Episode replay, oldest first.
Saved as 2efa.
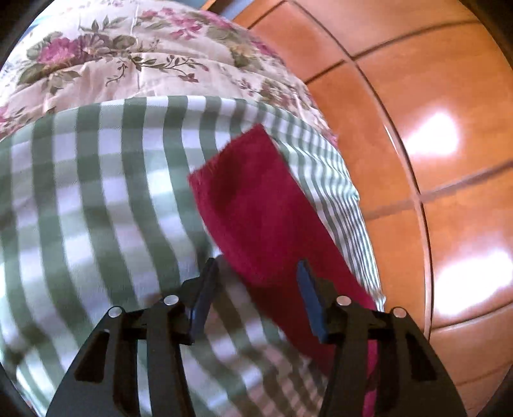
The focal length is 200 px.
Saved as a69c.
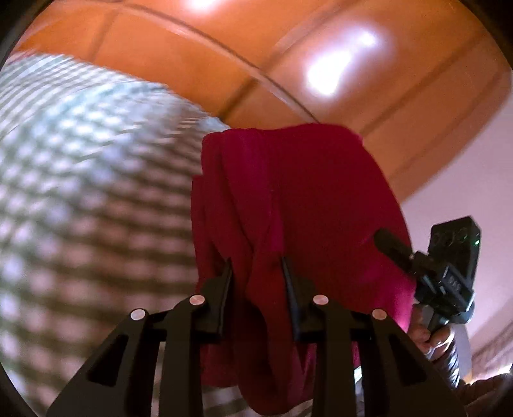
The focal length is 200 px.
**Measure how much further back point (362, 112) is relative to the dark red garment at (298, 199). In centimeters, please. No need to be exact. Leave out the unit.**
35

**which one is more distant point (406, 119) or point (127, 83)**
point (406, 119)

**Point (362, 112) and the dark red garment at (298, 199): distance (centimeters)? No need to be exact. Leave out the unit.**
56

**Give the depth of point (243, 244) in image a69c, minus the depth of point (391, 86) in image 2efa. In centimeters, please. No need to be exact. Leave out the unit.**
-21

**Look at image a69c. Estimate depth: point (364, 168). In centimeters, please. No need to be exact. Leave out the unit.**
17

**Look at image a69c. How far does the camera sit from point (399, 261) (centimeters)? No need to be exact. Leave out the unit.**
13

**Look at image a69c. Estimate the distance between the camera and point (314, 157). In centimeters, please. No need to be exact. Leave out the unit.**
16

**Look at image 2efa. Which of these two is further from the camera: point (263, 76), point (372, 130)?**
point (372, 130)

